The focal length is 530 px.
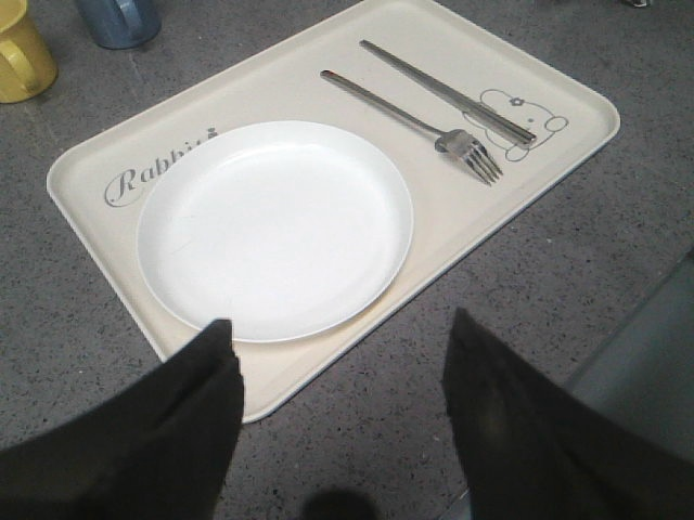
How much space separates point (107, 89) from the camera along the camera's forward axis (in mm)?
474

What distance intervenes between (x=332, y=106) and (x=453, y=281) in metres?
0.190

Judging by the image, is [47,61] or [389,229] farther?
[47,61]

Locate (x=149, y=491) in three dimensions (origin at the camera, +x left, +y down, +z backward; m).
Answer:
(0.027, 0.035, -0.073)

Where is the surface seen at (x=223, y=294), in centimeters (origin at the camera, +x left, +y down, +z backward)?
(8.0, 3.8, -34.3)

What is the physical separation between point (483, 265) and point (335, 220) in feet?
0.345

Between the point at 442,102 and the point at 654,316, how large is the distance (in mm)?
227

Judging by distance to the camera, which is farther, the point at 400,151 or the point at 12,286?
the point at 400,151

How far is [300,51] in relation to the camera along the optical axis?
19.38 inches

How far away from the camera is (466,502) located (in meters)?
0.270

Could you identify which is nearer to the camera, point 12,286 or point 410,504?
point 410,504

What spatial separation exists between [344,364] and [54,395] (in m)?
0.169

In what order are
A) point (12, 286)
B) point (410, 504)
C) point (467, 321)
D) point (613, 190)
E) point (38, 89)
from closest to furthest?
point (467, 321) < point (410, 504) < point (12, 286) < point (613, 190) < point (38, 89)

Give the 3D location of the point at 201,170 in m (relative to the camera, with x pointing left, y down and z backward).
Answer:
(0.109, -0.048, -0.395)

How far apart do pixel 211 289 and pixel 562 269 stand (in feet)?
0.751

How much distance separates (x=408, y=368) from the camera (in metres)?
0.314

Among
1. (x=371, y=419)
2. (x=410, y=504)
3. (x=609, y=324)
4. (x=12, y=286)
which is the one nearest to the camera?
(x=410, y=504)

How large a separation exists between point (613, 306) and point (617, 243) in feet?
0.164

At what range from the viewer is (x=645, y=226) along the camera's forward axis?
367 mm

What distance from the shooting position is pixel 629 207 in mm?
377

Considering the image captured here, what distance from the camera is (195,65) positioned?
489mm

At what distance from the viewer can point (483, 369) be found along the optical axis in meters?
0.099

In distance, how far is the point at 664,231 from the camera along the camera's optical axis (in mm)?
365
